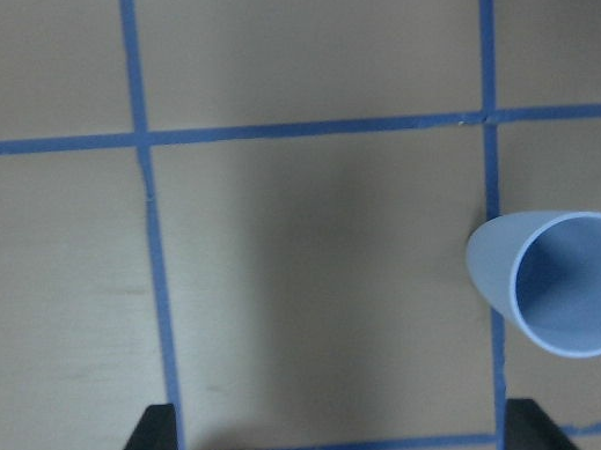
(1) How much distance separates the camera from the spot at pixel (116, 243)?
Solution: 0.40 metres
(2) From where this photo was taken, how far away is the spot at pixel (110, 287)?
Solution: 0.40 metres
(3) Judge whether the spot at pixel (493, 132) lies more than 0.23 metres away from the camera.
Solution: yes
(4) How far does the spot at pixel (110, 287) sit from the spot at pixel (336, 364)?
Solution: 0.18 metres
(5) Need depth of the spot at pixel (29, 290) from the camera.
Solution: 0.40 metres
